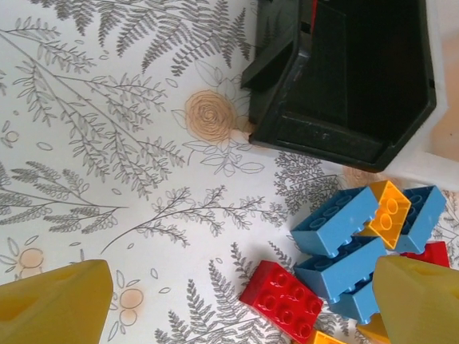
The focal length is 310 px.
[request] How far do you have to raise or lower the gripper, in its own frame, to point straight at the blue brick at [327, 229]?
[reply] Down by 6.5 cm
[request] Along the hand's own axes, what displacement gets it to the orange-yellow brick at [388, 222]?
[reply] Right by 12.1 cm, down by 8.5 cm and forward by 13.5 cm
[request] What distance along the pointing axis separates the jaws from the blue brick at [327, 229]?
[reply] 10.1 cm
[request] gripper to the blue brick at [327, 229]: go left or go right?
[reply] Right
